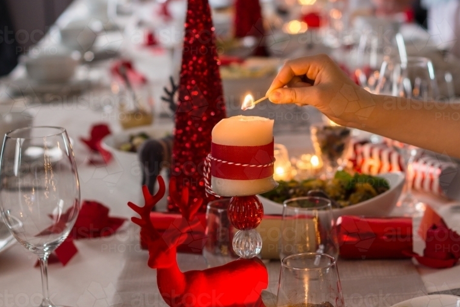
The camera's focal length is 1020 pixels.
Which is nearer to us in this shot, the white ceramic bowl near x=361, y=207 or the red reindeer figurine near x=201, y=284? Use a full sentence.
Measured from the camera, the closer of the white ceramic bowl near x=361, y=207 and the red reindeer figurine near x=201, y=284 is the red reindeer figurine.
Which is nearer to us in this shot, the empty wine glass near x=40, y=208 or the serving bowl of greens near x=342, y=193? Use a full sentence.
Measured from the camera, the closer of the empty wine glass near x=40, y=208 and the serving bowl of greens near x=342, y=193 is the empty wine glass.
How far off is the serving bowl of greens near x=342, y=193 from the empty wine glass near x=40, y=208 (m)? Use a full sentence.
As the crow flies, the empty wine glass near x=40, y=208 to the serving bowl of greens near x=342, y=193 is 0.434 metres.
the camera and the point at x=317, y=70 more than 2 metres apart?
no
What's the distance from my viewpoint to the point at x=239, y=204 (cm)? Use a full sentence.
The distance between the lens and the point at x=239, y=204 is 101.7 centimetres.
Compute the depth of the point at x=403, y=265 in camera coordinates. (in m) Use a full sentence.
The point at x=403, y=265 is at a depth of 1.243 metres.
